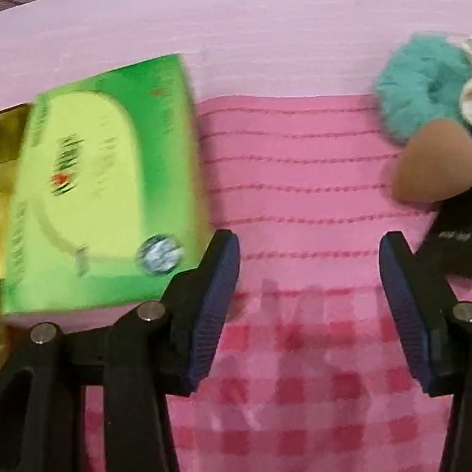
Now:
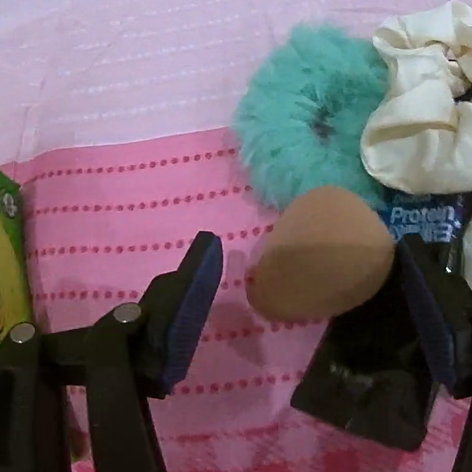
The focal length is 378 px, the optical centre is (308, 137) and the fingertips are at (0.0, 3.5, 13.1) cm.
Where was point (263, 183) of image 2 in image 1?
[398, 122]
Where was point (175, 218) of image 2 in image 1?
[329, 145]
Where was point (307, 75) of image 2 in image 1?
[424, 62]
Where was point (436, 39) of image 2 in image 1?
out of view
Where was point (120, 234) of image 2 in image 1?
[288, 152]
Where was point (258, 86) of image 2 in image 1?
[394, 65]
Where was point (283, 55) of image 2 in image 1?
[410, 48]
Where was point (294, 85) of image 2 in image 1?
[417, 67]
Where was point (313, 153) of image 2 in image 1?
[430, 107]
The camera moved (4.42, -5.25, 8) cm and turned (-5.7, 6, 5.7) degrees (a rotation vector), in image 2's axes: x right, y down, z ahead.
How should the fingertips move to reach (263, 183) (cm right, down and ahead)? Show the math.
Match in image 1: (398, 122)
Lens distortion: small
Without the rotation = (398, 122) rotated by (5.7, -6, -5.7) degrees = (354, 78)
Disparity in y = 78 - 183 = -105 px
Pixels from centre = 78 - 137 = -59 px
Depth = (focal length × move down - pixels from centre × move ahead) / disparity = (378 × (-5.25) - (-59) × 8) / (-105) = (-1984.5 - (-472)) / (-105) = -1512.5 / (-105) = 14.4 cm
Right of the camera = (x - centre x) × depth / focal length = (263 - 308) × 14.4 / 378 = -1.7 cm
Down from the camera = (y - centre y) × depth / focal length = (183 - 137) × 14.4 / 378 = 1.8 cm
From the fingertips = (right, down, depth) - fingertips = (-1.7, 1.8, 14.4) - (0.0, 3.5, 13.1) = (-1.7, -1.7, 1.3) cm
Between the fingers? no
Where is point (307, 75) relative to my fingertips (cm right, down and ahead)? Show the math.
Match in image 1: (424, 62)
Lens distortion: too large to triangulate
Depth ≈ 15.0 cm
Right of the camera = (x - centre x) × depth / focal length = (307 - 308) × 15.0 / 378 = 0.0 cm
Down from the camera = (y - centre y) × depth / focal length = (75 - 137) × 15.0 / 378 = -2.5 cm
From the fingertips = (right, down, depth) - fingertips = (0.0, -2.5, 15.0) - (0.0, 3.5, 13.1) = (0.0, -6.0, 1.9) cm
Between the fingers? no
